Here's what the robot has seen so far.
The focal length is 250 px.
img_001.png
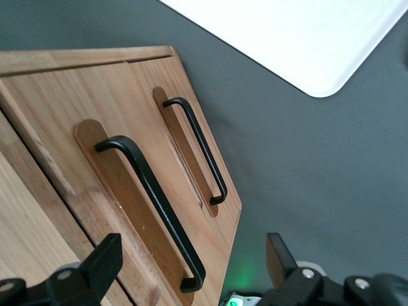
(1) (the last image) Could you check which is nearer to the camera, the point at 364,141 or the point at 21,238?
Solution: Comparing how far the point at 364,141 and the point at 21,238 are from the camera, the nearer is the point at 21,238.
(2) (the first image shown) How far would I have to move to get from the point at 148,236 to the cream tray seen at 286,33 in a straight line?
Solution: As the crow flies, the point at 148,236 to the cream tray seen at 286,33 is 13in.
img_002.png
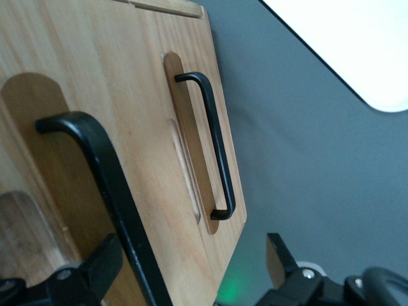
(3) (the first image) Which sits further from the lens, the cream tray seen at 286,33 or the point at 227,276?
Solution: Between the point at 227,276 and the cream tray seen at 286,33, the greater distance from the camera belongs to the point at 227,276.
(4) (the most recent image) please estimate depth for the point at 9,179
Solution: The distance from the camera to the point at 9,179 is 4in.
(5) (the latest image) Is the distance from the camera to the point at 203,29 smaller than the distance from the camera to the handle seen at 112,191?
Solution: No
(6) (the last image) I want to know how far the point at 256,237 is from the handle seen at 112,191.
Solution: Straight-line distance, the point at 256,237 to the handle seen at 112,191: 15in.
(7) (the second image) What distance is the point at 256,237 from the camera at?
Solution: Looking through the camera, the point at 256,237 is about 18in away.
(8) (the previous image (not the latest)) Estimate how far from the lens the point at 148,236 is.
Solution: The depth of the point at 148,236 is 9in.
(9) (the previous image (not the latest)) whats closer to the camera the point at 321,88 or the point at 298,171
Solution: From the camera's viewpoint, the closer of the point at 321,88 and the point at 298,171 is the point at 321,88.
